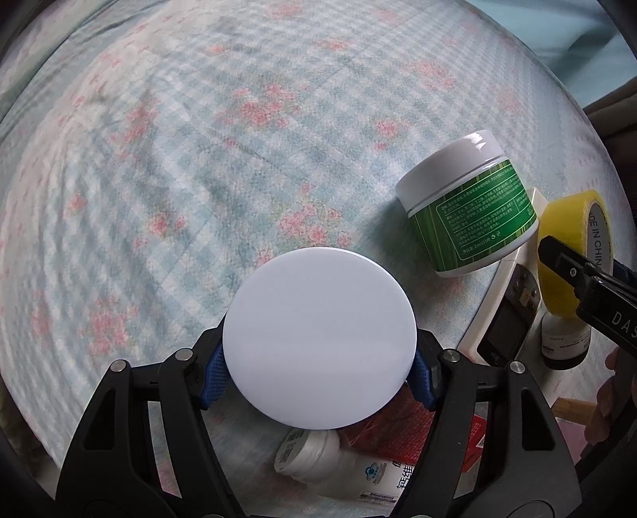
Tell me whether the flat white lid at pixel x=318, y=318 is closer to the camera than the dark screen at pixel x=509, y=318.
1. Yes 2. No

1

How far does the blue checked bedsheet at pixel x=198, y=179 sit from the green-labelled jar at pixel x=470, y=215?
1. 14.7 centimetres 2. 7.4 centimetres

1

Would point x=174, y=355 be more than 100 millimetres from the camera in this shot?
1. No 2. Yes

1

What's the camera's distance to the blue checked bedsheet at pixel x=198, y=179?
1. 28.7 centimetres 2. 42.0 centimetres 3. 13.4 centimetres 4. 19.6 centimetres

3

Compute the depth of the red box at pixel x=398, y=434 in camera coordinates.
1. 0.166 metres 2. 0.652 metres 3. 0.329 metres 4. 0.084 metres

4

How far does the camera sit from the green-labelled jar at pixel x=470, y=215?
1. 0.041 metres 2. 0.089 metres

2

